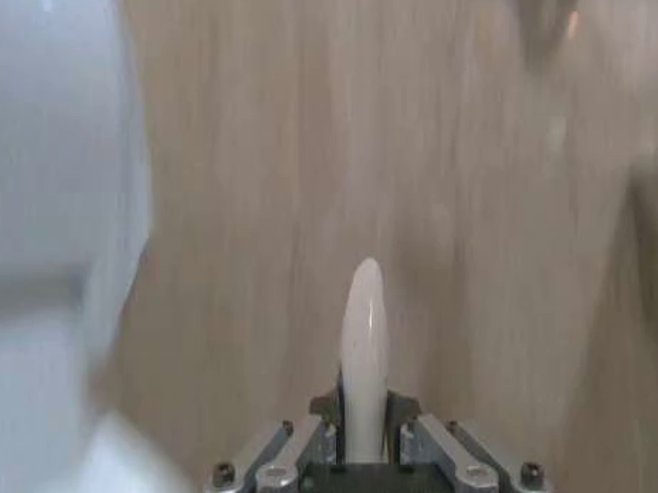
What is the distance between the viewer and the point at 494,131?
468mm

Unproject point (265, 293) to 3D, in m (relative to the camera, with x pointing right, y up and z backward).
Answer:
(-0.075, -0.043, -0.549)

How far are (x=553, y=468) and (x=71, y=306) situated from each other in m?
0.440

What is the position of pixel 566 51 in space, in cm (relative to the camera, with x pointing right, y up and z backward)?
(23.5, 14.4, -44.9)

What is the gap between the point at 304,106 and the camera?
0.534 metres

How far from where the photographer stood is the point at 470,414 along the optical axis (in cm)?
47.5

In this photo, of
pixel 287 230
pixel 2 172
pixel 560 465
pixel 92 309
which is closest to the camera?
pixel 2 172

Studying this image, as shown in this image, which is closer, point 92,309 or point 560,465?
point 92,309

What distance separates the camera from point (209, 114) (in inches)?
22.59

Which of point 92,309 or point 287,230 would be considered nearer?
point 92,309

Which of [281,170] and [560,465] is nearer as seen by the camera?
[560,465]

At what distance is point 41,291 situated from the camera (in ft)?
0.752

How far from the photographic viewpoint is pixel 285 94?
21.31 inches

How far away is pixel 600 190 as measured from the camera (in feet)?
1.431

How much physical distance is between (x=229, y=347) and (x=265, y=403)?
0.225ft

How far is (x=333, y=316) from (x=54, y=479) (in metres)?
0.326

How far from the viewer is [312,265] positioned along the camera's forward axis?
530 mm

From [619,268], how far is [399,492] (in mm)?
404

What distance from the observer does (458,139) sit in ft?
1.572

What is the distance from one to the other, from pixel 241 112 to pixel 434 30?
23.4 centimetres

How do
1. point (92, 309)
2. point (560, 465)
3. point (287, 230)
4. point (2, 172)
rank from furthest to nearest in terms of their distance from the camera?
point (287, 230), point (560, 465), point (92, 309), point (2, 172)

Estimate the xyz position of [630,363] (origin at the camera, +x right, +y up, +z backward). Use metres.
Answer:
(0.290, -0.084, -0.427)

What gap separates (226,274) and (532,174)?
357 mm
